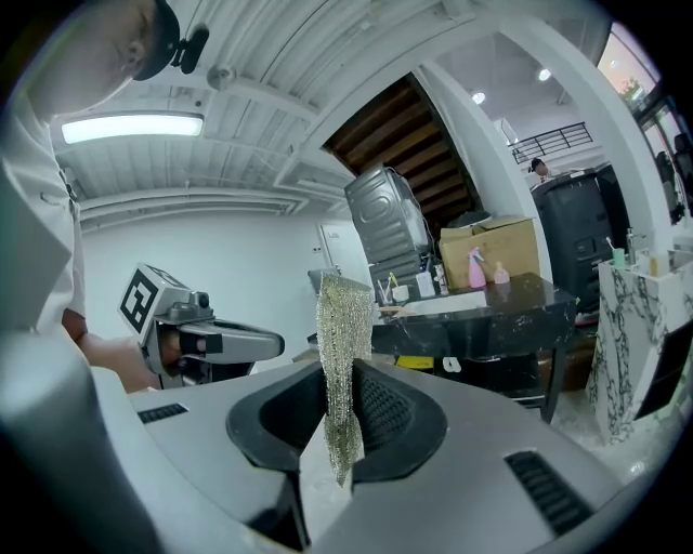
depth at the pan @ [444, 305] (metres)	0.80
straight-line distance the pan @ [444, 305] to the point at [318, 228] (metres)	2.82
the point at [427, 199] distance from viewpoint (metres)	2.34
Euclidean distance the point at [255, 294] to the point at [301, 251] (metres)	1.09
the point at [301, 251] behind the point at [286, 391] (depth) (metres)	2.71
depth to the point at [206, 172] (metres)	1.53
